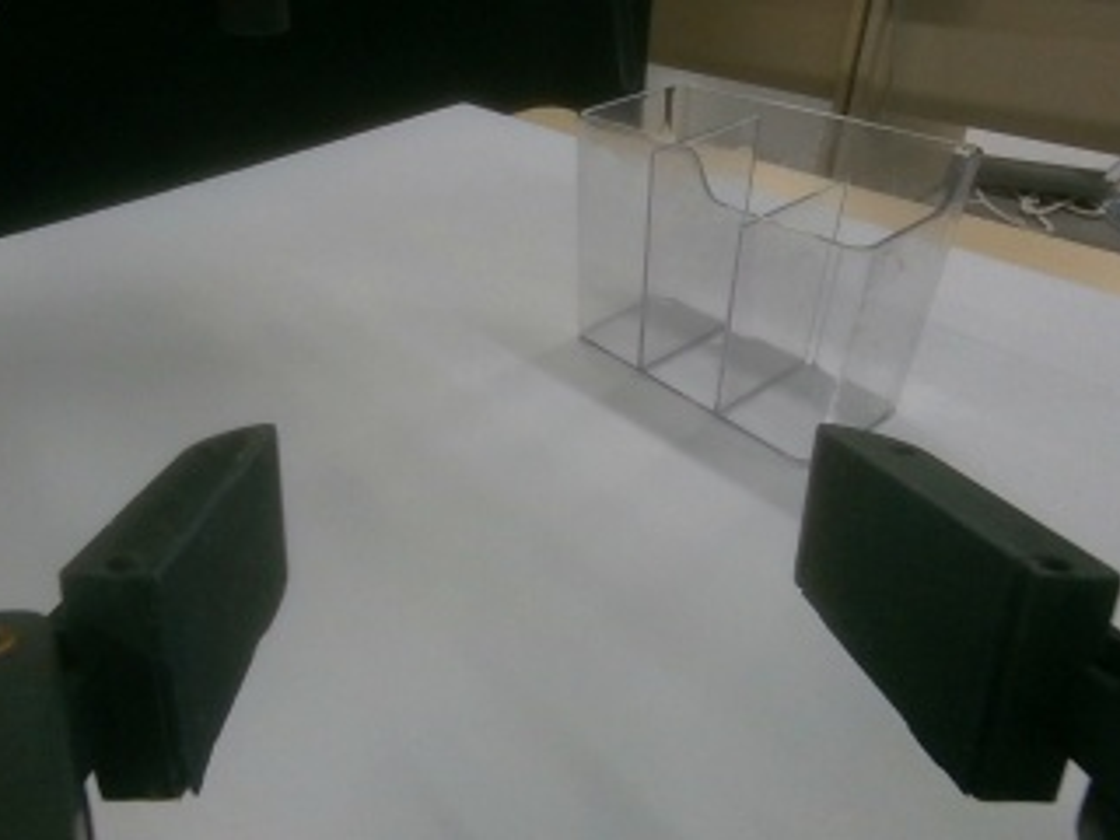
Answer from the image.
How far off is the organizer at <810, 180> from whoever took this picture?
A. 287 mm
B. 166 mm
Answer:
A.
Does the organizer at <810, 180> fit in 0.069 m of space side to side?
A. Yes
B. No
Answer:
B.
